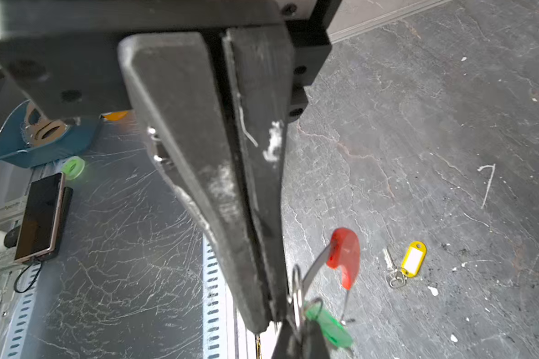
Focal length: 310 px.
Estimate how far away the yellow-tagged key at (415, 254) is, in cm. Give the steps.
Physical span ≈ 4.7 cm
Edge pixels: (407, 276), (420, 242)
Span in pixels = sqrt((420 - 407)^2 + (276 - 242)^2) = 36 px
Depth = focal length * physical span / span in pixels = 310 * 4.7 / 36 = 40.5 cm
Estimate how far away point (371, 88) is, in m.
0.574
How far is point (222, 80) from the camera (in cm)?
8.7
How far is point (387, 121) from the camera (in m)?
0.531
